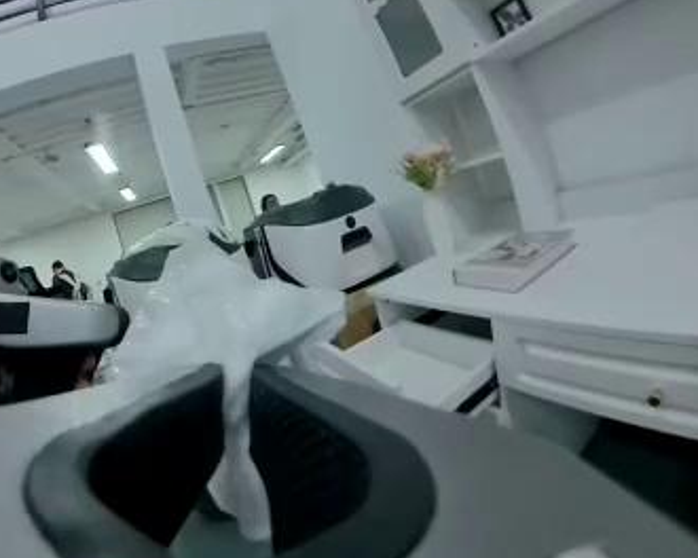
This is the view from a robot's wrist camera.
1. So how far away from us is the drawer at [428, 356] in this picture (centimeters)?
95.1
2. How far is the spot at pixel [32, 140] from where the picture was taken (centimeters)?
184.8
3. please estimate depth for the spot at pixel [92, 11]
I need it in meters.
1.136
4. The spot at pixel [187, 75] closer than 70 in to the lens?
no
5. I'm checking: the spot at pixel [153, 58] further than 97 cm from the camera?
yes
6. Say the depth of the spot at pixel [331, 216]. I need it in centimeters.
134.1
